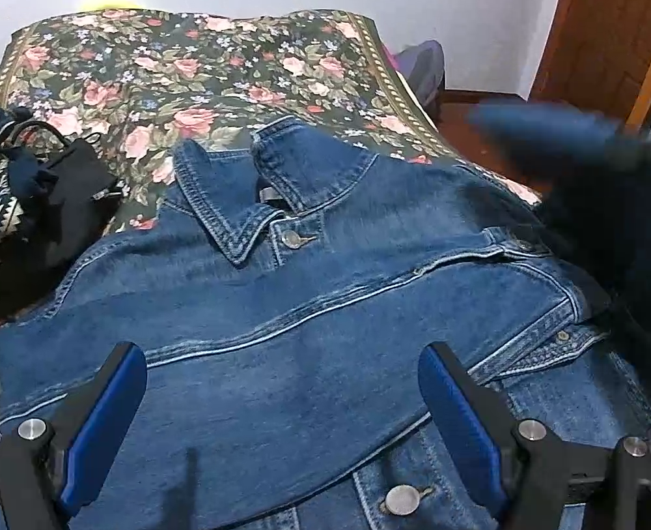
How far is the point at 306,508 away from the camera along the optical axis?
0.552ft

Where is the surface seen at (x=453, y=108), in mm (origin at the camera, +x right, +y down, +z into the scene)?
(667, -778, 1851)

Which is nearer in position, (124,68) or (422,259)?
(422,259)

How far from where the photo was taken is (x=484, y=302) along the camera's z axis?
9.19 inches

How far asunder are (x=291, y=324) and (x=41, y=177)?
0.773 ft

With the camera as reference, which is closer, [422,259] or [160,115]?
[422,259]

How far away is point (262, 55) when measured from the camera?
615 mm

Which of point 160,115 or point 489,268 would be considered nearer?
point 489,268

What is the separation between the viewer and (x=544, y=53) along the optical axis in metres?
1.734

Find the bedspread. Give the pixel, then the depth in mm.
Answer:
[190,68], 560 mm

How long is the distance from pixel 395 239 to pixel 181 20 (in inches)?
24.68

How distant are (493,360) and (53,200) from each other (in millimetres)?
361

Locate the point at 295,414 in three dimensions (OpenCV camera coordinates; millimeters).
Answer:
(-14, 78, 198)

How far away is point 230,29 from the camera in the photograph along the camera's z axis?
615mm

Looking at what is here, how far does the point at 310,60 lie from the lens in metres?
0.643

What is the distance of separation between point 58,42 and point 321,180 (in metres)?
0.530

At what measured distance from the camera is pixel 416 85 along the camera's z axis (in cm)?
139.7

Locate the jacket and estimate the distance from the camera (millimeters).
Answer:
(314,316), 241 millimeters

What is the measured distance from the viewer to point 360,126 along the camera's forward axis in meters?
0.578
